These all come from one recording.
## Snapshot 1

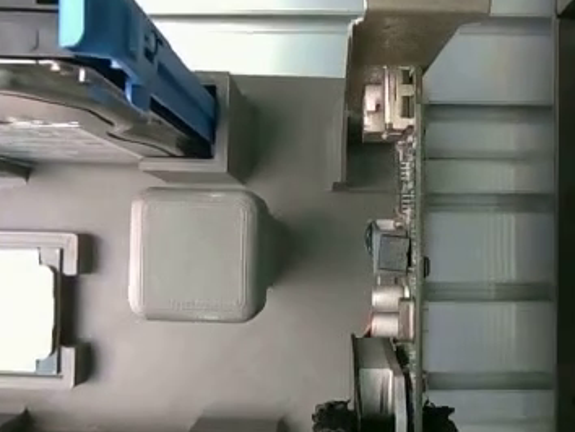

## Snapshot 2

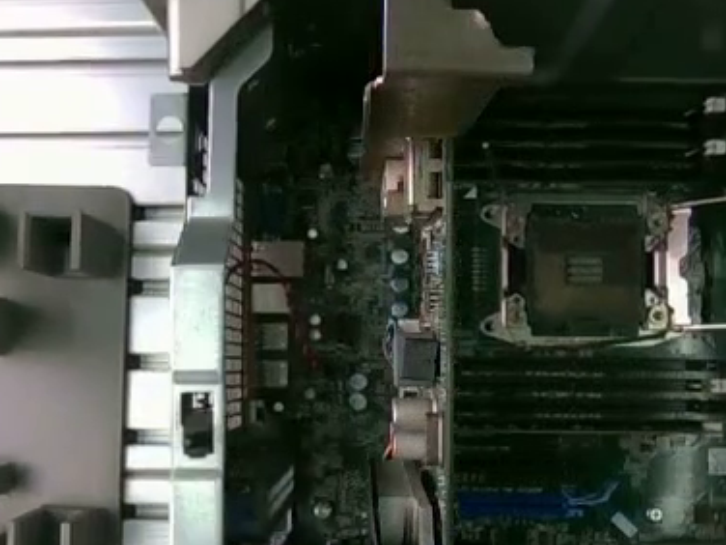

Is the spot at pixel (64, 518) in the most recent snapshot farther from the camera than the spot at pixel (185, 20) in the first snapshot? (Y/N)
Y
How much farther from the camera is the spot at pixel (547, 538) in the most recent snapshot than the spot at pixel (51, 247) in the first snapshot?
9.0 cm
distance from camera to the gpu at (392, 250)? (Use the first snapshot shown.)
~14.8 cm
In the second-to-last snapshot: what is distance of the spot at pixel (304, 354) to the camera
~27.4 cm
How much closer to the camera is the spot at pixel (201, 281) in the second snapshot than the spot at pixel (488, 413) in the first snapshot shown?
3.8 cm
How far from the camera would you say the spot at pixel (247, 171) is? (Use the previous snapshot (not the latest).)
~27.4 cm
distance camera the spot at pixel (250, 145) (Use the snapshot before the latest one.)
~27.2 cm
